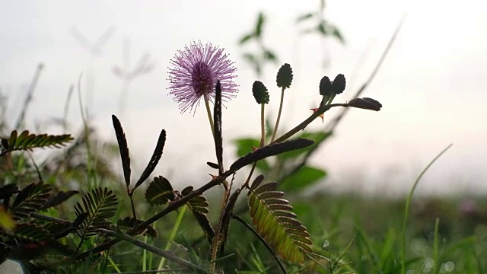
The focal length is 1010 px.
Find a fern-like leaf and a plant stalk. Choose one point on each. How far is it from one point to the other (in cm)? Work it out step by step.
Fern-like leaf: at (278, 221), depth ≈ 29.6 cm
Plant stalk: at (278, 115), depth ≈ 28.4 cm
Difference across the image ≈ 3.1 cm
Depth difference = 29.6 - 28.4 = 1.2 cm
Total distance = sqrt(difference across the image^2 + depth difference^2) = sqrt(3.1^2 + 1.2^2) = 3.3 cm
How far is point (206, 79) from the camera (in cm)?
29.9
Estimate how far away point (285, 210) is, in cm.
29.6
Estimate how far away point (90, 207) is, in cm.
30.5
